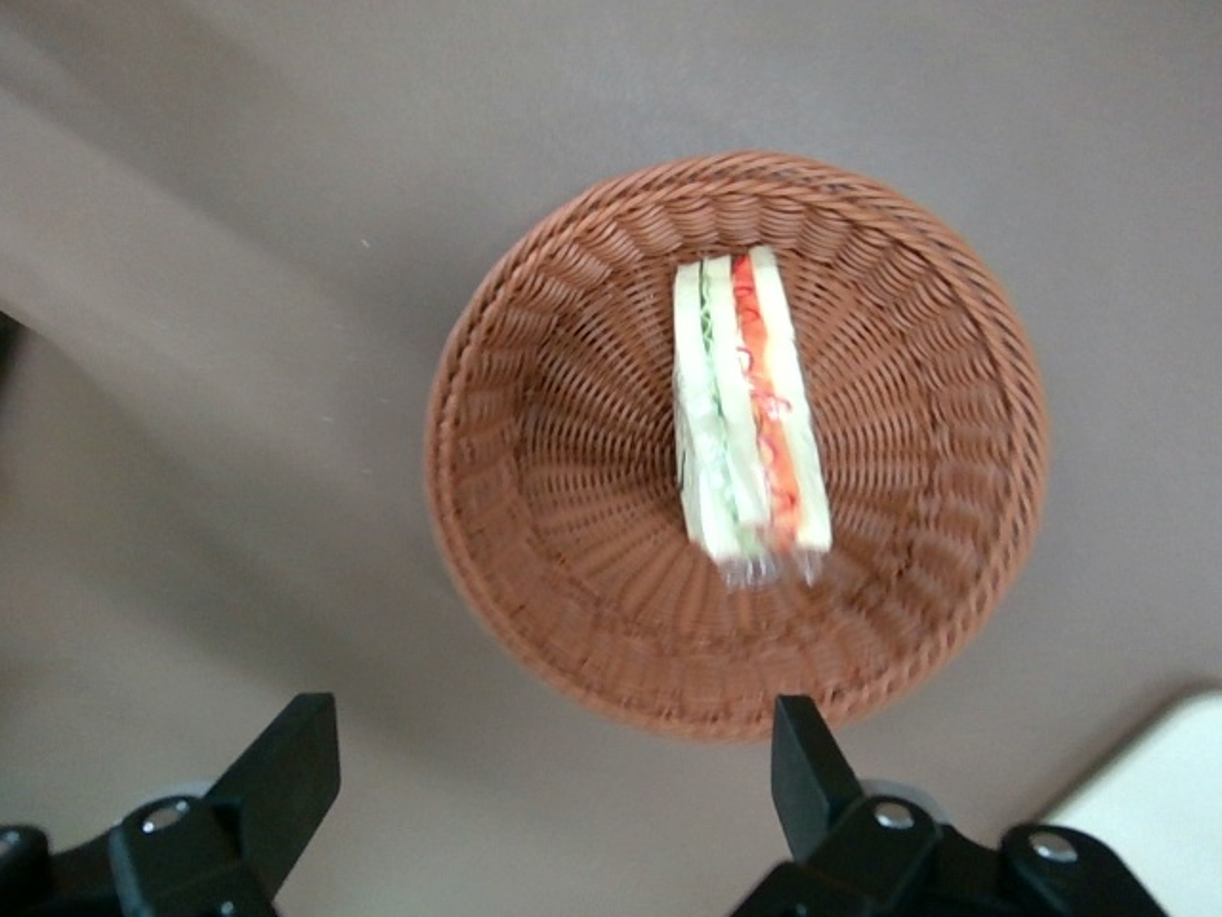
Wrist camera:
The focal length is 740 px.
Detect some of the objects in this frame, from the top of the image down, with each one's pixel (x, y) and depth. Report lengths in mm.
1. wrapped sandwich: [753, 490], 285 mm
2. brown wicker basket: [552, 493], 407 mm

